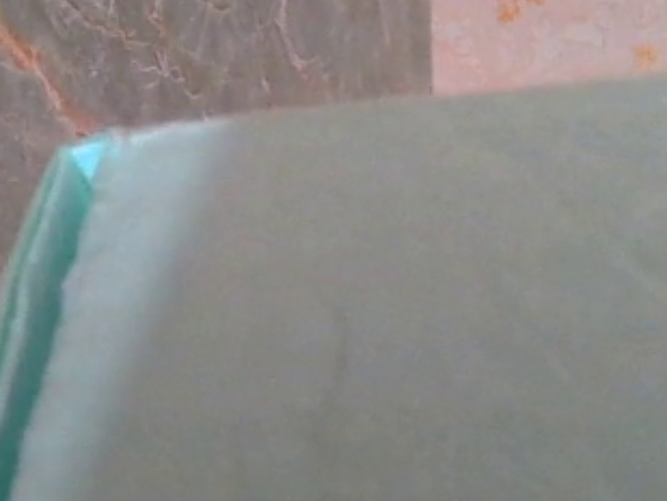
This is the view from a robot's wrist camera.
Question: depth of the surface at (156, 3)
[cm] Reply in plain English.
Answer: The camera sees the surface at (156, 3) at a depth of 22.9 cm.

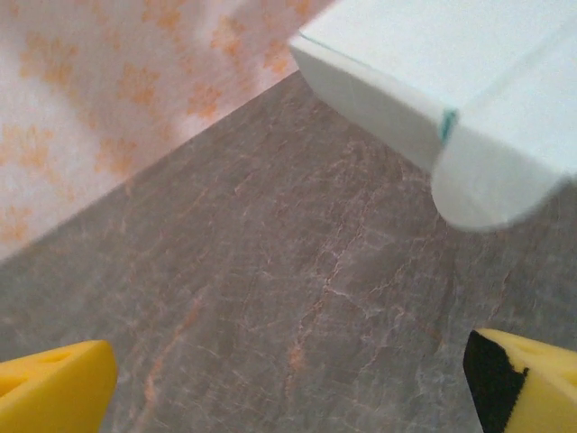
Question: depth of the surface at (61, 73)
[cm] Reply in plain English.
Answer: The camera sees the surface at (61, 73) at a depth of 37.8 cm.

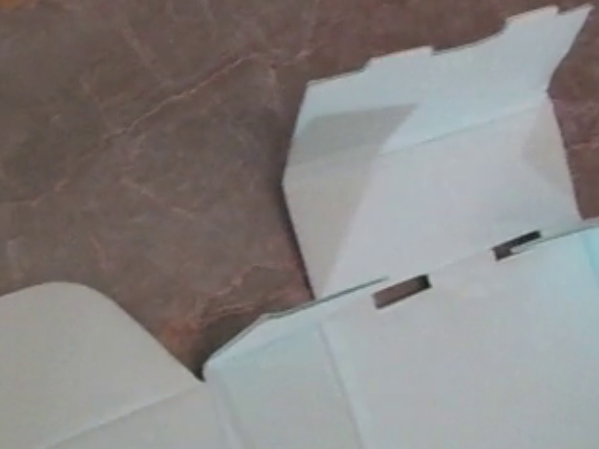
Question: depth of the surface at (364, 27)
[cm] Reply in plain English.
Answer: The camera sees the surface at (364, 27) at a depth of 24.2 cm.

